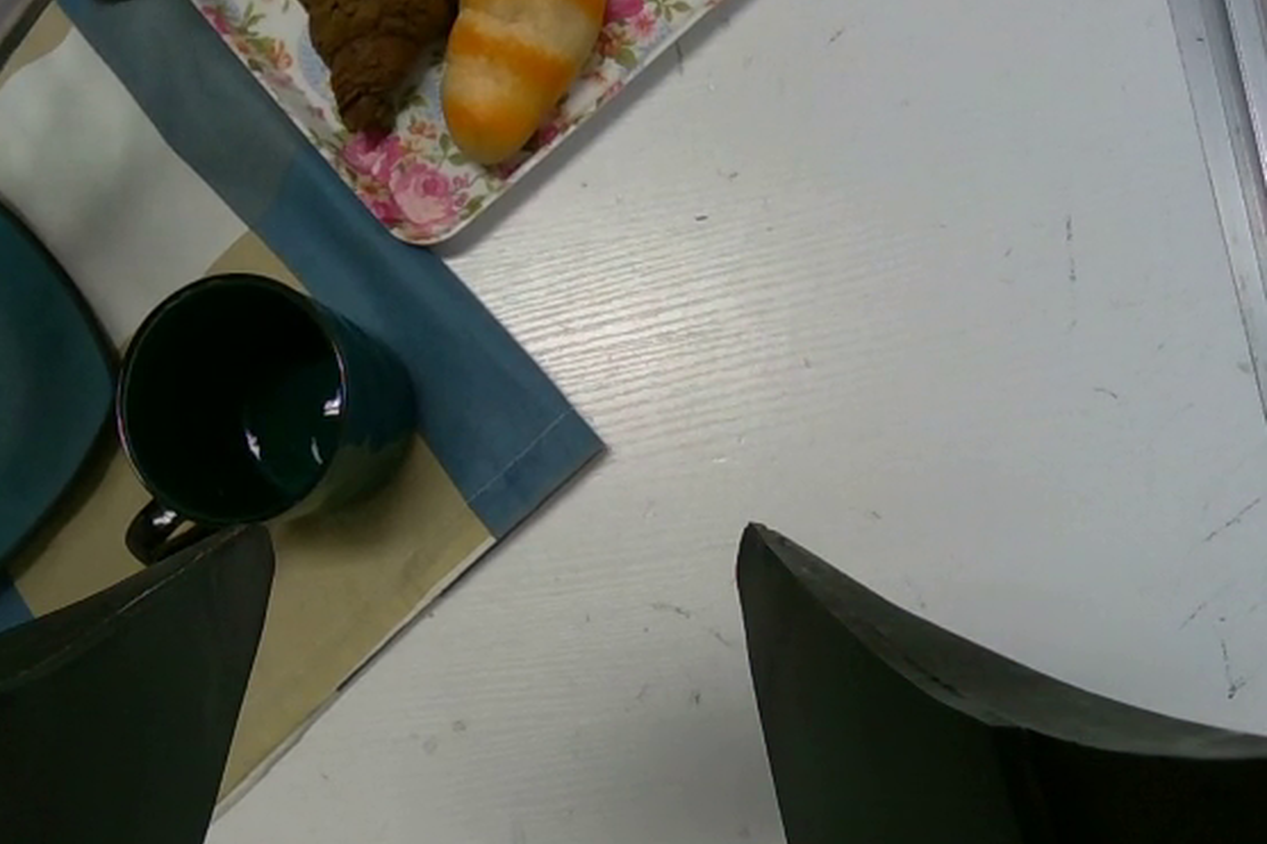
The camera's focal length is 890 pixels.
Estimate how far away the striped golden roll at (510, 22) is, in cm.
35.9
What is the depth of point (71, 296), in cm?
39.6
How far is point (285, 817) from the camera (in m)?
0.389
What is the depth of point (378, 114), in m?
0.379
